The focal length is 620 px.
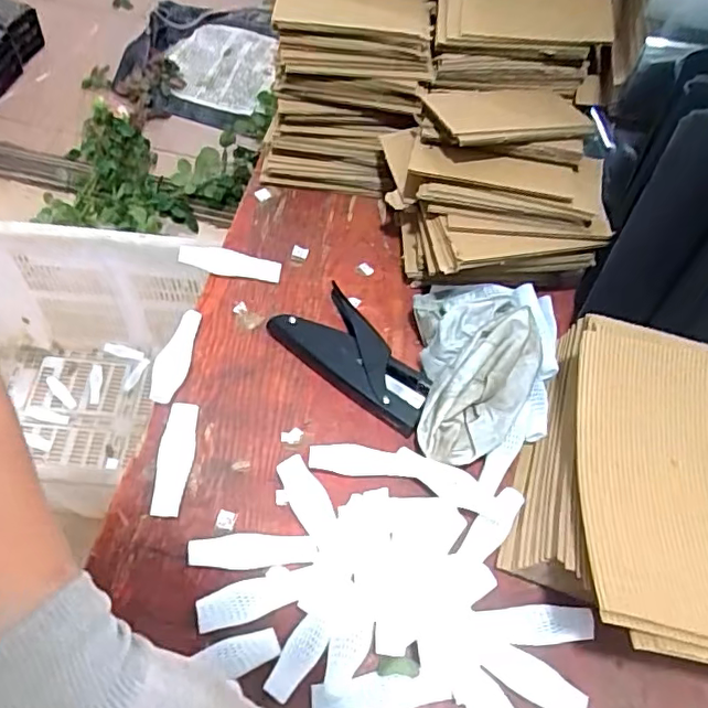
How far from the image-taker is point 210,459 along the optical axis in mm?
491

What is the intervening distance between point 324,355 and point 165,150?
1.644 m

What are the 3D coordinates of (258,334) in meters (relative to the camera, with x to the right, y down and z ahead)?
(-0.086, -0.017, 0.557)

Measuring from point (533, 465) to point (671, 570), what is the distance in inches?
5.69

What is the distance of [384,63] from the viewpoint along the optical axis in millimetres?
579

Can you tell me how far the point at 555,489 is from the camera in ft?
1.478

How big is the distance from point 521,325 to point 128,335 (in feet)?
3.659

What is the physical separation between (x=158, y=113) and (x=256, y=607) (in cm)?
182.2

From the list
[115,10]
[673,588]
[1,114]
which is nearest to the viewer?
[673,588]

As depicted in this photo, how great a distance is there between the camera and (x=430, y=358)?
51.9cm

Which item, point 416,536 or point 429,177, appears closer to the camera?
point 416,536

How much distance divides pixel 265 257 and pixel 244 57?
172.7 cm

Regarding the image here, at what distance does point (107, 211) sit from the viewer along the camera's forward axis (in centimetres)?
168.0

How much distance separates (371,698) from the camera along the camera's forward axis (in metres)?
0.405

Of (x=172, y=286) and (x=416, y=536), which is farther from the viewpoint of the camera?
(x=172, y=286)

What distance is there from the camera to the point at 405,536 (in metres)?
0.458

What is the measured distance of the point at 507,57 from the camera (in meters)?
0.577

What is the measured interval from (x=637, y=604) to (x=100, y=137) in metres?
1.880

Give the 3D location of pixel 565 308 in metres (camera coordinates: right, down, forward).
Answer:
(0.203, -0.044, 0.594)

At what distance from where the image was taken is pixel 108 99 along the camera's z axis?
6.260 feet

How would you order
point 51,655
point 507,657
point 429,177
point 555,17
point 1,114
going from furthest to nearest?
point 1,114 → point 555,17 → point 429,177 → point 507,657 → point 51,655

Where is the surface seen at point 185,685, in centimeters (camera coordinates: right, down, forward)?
(-6.4, 12.6, 23.4)
